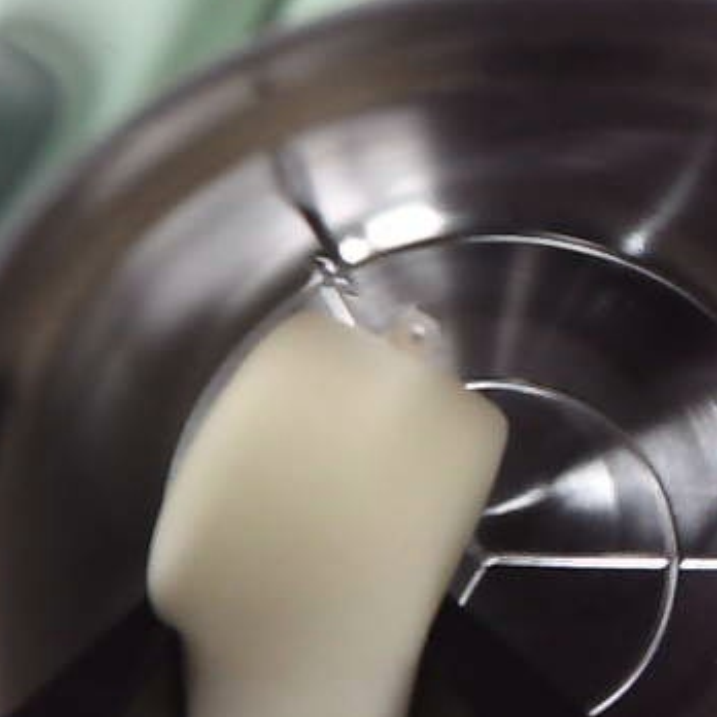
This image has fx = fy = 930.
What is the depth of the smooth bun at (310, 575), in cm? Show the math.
Physical span ~ 3.0 cm
Edges: (156, 521), (430, 618)
Span in pixels = sqrt((430 - 156)**2 + (618 - 521)**2) = 291 px
Distance = focal length * physical span / span in pixels = 930 * 3.0 / 291 = 9.6 cm
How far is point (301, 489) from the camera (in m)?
0.095
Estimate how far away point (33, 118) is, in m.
0.148
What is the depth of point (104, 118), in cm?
15.4
